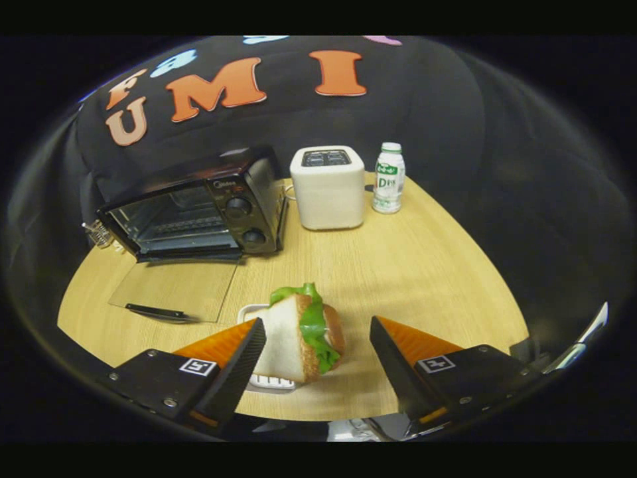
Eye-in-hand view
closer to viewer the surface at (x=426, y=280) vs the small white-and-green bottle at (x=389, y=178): surface at (x=426, y=280)
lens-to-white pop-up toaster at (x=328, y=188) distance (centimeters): 33.6
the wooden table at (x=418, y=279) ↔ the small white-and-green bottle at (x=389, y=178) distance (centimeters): 21.6
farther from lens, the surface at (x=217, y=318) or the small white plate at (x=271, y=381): surface at (x=217, y=318)
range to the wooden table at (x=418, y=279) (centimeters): 30.6
